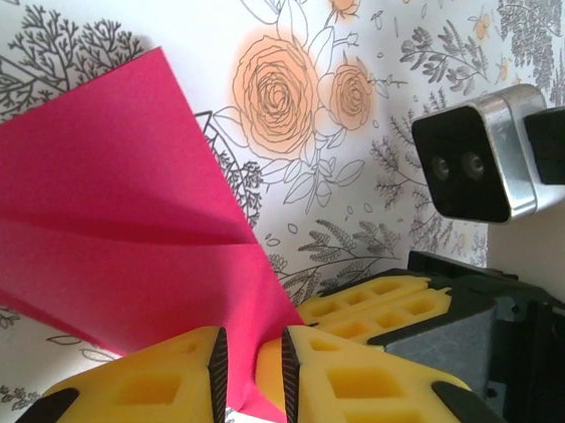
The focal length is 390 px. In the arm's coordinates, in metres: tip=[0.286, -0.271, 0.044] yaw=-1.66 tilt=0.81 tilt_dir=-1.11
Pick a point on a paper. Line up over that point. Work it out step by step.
Paper: at (86, 227)
Going straight down, the gripper lands at: (201, 318)
Offset right in the image ≈ -0.030 m
Offset up in the image ≈ 0.028 m
Image right, in the arm's axes = (cos(yaw), sin(yaw)) = (cos(-1.66), sin(-1.66)) = (-0.089, -0.996)
Image up, in the arm's axes = (-sin(yaw), cos(yaw)) = (0.996, -0.089)
Move = offset right × image right + offset up × image up = -0.030 × (-0.089, -0.996) + 0.028 × (0.996, -0.089) = (0.031, 0.027) m
Target = tip + move = (0.286, -0.271) + (0.031, 0.027) = (0.317, -0.244) m
Length of the move = √(0.031² + 0.027²) = 0.041 m
Already lined up (within 0.02 m)? 0.041 ≥ 0.02, so no
